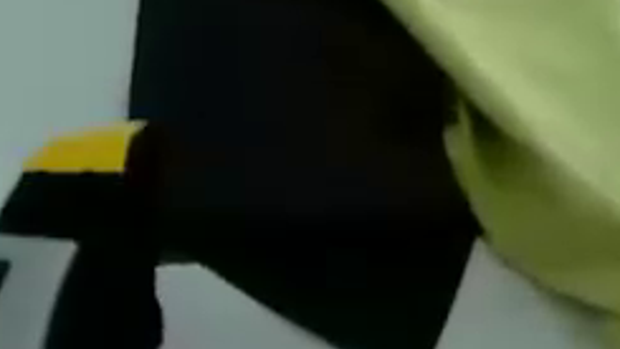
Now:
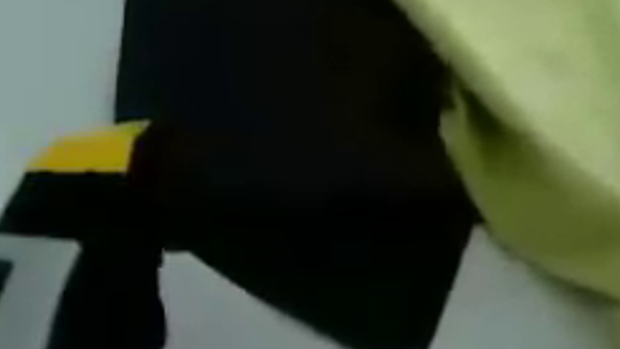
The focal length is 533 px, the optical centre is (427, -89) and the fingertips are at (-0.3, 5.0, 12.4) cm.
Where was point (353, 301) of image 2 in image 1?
[358, 311]
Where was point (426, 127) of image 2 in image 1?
[430, 141]
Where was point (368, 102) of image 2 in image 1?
[373, 117]
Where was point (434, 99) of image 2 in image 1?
[437, 114]
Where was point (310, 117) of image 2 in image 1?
[316, 132]
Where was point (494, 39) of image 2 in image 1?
[495, 54]
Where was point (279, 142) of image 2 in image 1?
[286, 157]
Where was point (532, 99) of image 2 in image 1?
[534, 113]
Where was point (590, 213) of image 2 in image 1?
[590, 225]
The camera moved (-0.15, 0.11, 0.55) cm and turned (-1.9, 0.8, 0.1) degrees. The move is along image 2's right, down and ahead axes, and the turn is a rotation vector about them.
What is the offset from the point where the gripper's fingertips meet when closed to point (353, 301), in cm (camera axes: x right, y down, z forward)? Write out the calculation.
In image 1: (358, 311)
Lens distortion: too large to triangulate
Depth by eye ≈ 12.7 cm
Right of the camera ≈ -2.2 cm
Down from the camera ≈ 11.7 cm
Offset = (right, down, depth) − fingertips = (-2.2, 11.7, 12.7) − (-0.3, 5.0, 12.4) = (-1.9, 6.7, 0.3) cm
Between the fingers? no
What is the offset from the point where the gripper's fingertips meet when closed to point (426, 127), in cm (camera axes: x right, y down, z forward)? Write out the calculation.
In image 1: (430, 141)
Lens distortion: too large to triangulate
Depth by eye ≈ 18.8 cm
Right of the camera ≈ 0.0 cm
Down from the camera ≈ 8.1 cm
Offset = (right, down, depth) − fingertips = (0.0, 8.1, 18.8) − (-0.3, 5.0, 12.4) = (0.3, 3.1, 6.4) cm
Between the fingers? no
